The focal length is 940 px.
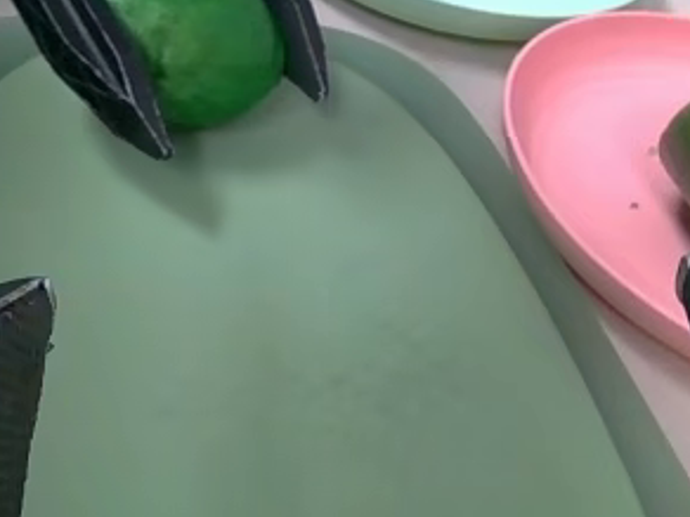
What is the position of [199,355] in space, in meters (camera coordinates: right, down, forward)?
(-0.038, 0.025, 0.242)

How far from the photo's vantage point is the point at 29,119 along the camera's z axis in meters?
0.287

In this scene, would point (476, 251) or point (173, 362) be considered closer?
point (173, 362)

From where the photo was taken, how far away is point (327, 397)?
24.2 centimetres

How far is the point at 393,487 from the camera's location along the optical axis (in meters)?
0.229

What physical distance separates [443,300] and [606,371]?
0.164ft

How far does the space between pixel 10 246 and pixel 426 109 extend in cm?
15.7

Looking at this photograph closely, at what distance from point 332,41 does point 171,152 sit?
0.369 feet

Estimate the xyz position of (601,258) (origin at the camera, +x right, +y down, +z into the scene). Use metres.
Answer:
(0.075, 0.000, 0.282)

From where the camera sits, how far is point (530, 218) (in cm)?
30.9

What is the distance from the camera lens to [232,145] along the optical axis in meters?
0.299

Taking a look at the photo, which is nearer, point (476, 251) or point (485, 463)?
point (485, 463)

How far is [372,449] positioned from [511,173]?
0.127 metres

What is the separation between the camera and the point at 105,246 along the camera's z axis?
258 millimetres

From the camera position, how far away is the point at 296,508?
21.9cm

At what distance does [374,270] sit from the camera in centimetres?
27.7

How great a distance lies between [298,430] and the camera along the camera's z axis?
0.233 m

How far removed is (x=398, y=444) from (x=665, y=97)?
0.670 ft

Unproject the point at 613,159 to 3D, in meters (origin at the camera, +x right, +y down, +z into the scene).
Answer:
(0.095, -0.035, 0.338)

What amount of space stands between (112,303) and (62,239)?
0.026 meters
